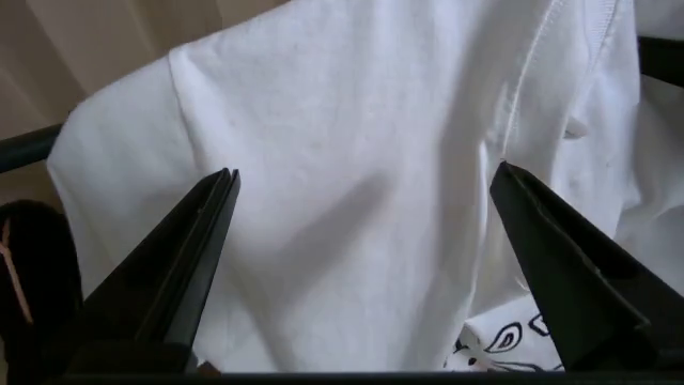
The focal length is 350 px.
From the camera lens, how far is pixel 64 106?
1.666ft
